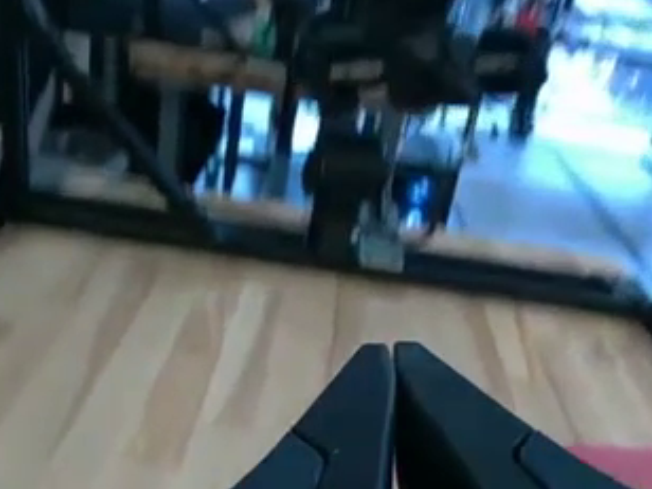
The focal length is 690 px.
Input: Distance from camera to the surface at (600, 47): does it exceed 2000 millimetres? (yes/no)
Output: Yes
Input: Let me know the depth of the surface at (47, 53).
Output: 690 millimetres
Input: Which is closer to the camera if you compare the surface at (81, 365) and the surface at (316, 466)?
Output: The surface at (316, 466)
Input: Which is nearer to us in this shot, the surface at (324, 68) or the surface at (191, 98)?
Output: The surface at (324, 68)
